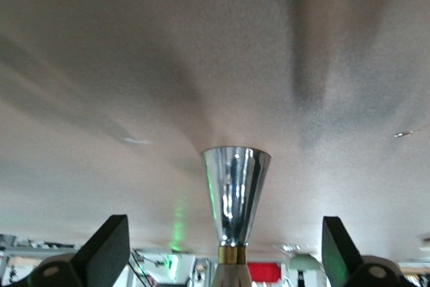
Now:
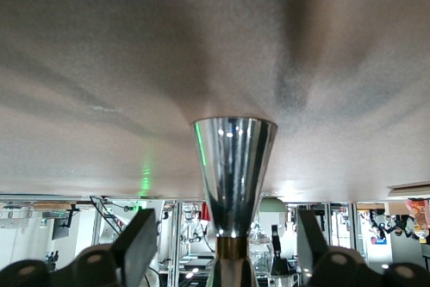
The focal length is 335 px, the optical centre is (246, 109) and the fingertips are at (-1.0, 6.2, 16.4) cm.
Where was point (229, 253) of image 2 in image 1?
[228, 259]
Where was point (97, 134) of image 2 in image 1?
[127, 167]
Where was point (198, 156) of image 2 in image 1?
[206, 181]
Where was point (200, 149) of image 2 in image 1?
[207, 174]
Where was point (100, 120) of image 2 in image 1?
[127, 150]
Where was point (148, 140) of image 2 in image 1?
[173, 173]
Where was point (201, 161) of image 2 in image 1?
[207, 185]
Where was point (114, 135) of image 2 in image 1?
[142, 168]
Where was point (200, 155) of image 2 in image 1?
[207, 180]
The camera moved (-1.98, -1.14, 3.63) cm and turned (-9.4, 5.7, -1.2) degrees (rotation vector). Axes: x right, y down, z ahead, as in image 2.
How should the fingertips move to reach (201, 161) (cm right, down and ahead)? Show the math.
In image 1: (207, 185)
Lens distortion: small
Corrected for the turn = (207, 185) rotated by (9.4, -5.7, 1.2) degrees = (173, 128)
Disparity in y = 128 - 161 = -33 px
Pixels from centre = 128 - 109 = 19 px
Depth = (focal length * move down - pixels from centre * move ahead) / disparity = (335 * (-1.14) - 19 * 3.63) / (-33) = (-381.9 - 68.97) / (-33) = -450.87 / (-33) = 13.7 cm
Right of the camera = (x - centre x) * depth / focal length = (201 - 246) * 13.7 / 335 = -1.8 cm
Down from the camera = (y - centre y) * depth / focal length = (161 - 109) * 13.7 / 335 = 2.1 cm
From the fingertips = (right, down, depth) - fingertips = (-1.8, 2.1, 13.7) - (-1.0, 6.2, 16.4) = (-0.8, -4.1, -2.7) cm
Between the fingers? no
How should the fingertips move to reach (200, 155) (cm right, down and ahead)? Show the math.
In image 1: (207, 180)
Lens distortion: small
Corrected for the turn = (207, 180) rotated by (9.4, -5.7, 1.2) degrees = (173, 124)
Disparity in y = 124 - 155 = -31 px
Pixels from centre = 124 - 109 = 15 px
Depth = (focal length * move down - pixels from centre * move ahead) / disparity = (335 * (-1.14) - 15 * 3.63) / (-31) = (-381.9 - 54.45) / (-31) = -436.35 / (-31) = 14.1 cm
Right of the camera = (x - centre x) * depth / focal length = (200 - 246) * 14.1 / 335 = -1.9 cm
Down from the camera = (y - centre y) * depth / focal length = (155 - 109) * 14.1 / 335 = 1.9 cm
From the fingertips = (right, down, depth) - fingertips = (-1.9, 1.9, 14.1) - (-1.0, 6.2, 16.4) = (-0.9, -4.3, -2.3) cm
Between the fingers? no
